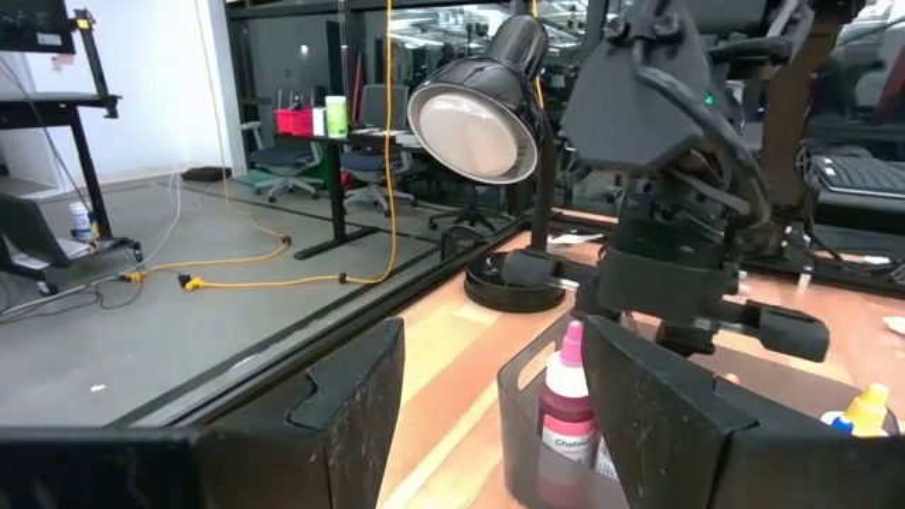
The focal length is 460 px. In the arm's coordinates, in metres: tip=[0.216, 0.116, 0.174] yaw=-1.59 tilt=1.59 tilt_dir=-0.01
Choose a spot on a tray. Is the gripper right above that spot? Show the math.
Tray: pixel (526, 410)
Going straight down, the gripper lands: below the picture
Gap right in the picture ≈ 0.038 m
Gap up in the picture ≈ 0.145 m
Picture right, in the arm's axes = (cos(yaw), sin(yaw)) = (cos(-1.59), sin(-1.59)) = (-0.019, -1.000)
Picture up, in the arm's axes = (-sin(yaw), cos(yaw)) = (1.000, -0.019)
Move = gap right × picture right + gap up × picture up = 0.038 × (-0.019, -1.000) + 0.145 × (1.000, -0.019) = (0.144, -0.041) m
New position = tip + move = (0.216, 0.116) + (0.144, -0.041) = (0.360, 0.075) m
Length of the move = √(0.144² + (-0.041)²) = 0.150 m
Lined up (within 0.02 m)? 0.150 ≥ 0.02, so no
